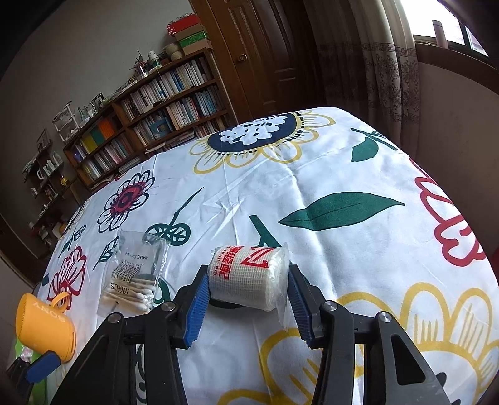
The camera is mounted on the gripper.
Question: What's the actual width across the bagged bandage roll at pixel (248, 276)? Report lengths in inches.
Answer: 1.8 inches

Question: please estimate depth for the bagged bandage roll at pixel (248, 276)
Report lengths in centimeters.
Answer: 9.9 centimeters

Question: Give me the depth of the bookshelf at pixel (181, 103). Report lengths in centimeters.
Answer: 117.0 centimeters

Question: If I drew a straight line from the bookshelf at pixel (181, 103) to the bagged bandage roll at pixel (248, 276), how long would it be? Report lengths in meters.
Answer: 1.488 meters

